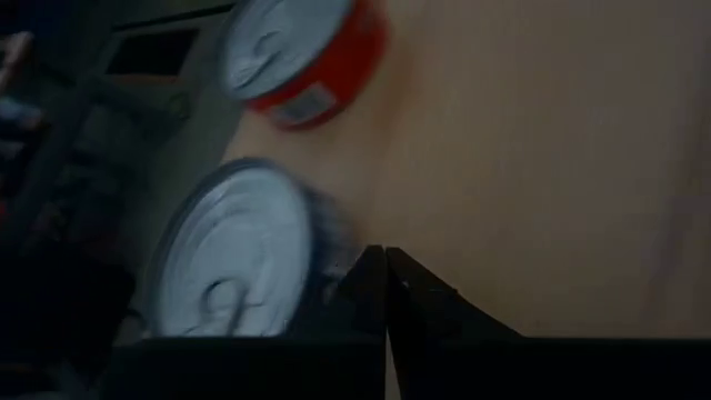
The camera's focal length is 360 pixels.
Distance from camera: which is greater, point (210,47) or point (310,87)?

Point (210,47).

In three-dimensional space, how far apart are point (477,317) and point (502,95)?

0.101m.

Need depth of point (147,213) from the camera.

1.795m.

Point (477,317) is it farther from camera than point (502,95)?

Nope.

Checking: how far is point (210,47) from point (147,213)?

1.034m.

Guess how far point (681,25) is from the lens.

0.113m.

